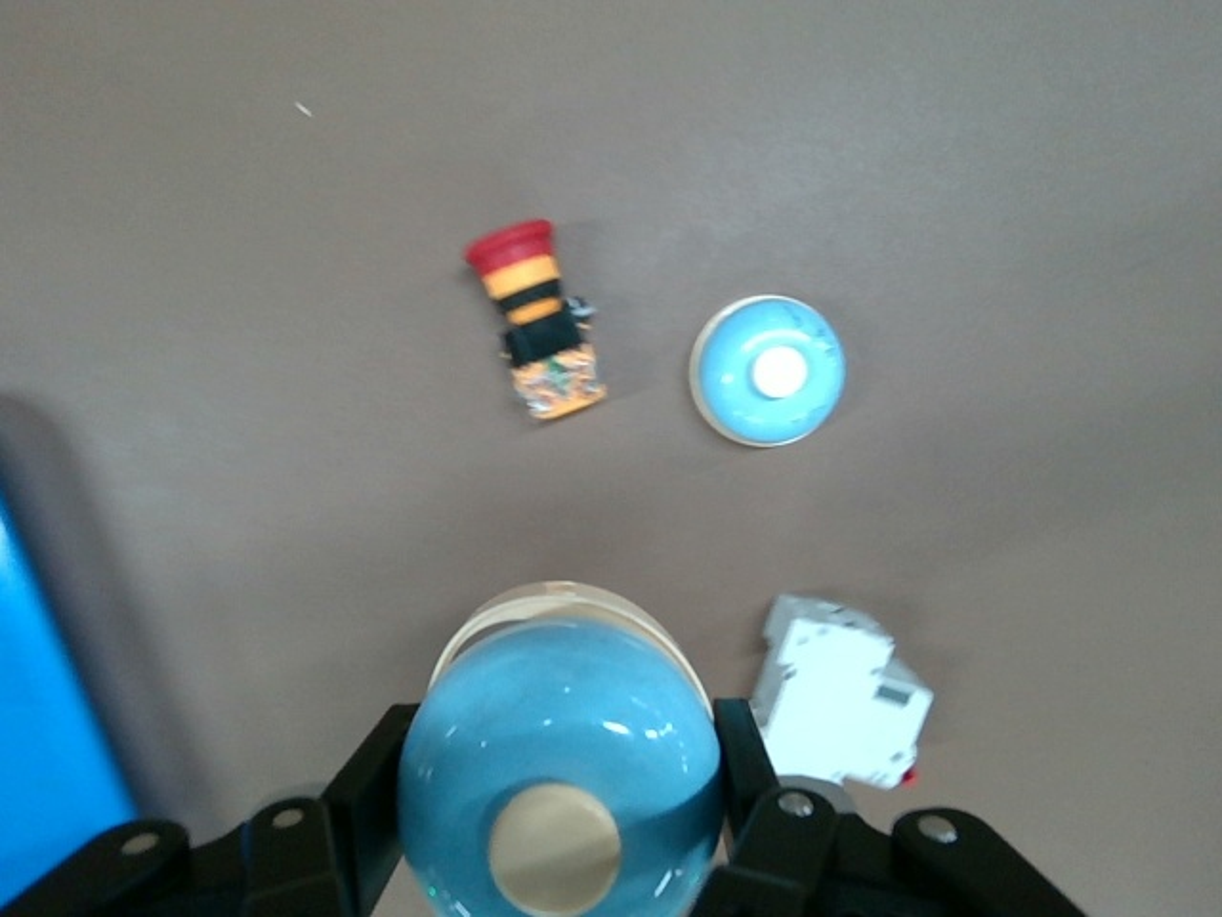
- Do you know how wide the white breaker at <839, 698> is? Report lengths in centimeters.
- I'd put it at 7.2 centimetres.
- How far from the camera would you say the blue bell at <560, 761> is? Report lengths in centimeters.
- It's 11.7 centimetres away.
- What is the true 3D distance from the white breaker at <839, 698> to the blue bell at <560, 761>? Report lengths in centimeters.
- Roughly 22.1 centimetres in a straight line.
